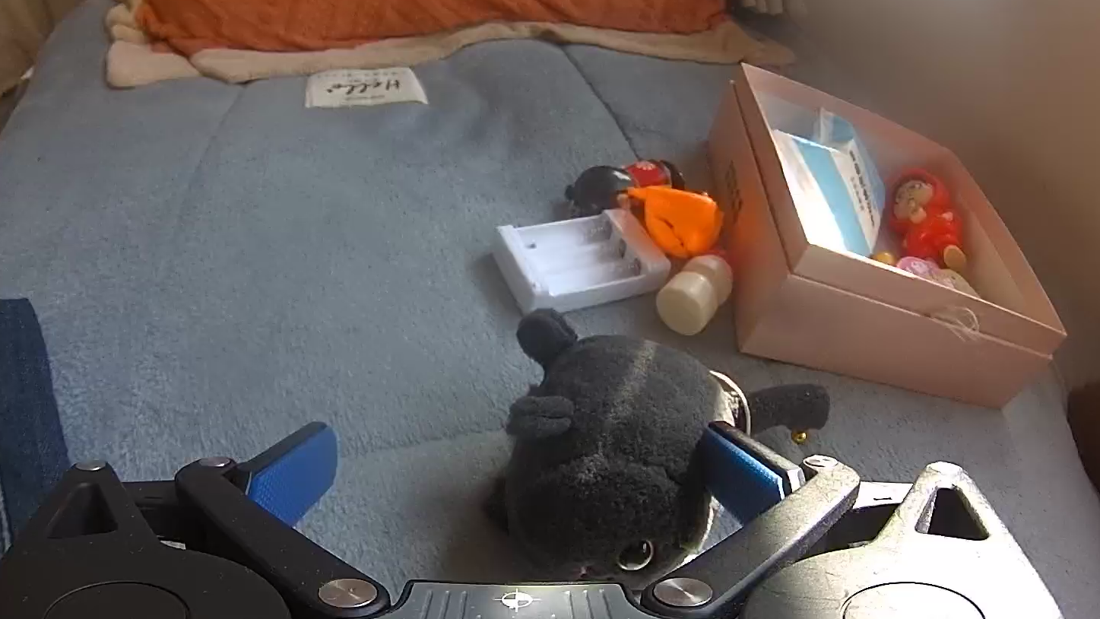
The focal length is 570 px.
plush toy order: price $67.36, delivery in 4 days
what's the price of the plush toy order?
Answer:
$67.36
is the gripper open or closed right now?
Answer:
it's open
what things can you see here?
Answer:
grey plush toy, pink box, red doll, white battery holder, orange object, blue-and-white packets, blanket
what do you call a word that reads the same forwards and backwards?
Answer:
a palindrome
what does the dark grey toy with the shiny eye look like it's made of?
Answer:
it looks like it's made of soft, plush fabric.
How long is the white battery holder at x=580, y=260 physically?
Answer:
7.8 cm
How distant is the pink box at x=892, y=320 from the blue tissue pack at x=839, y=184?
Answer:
9.3 cm
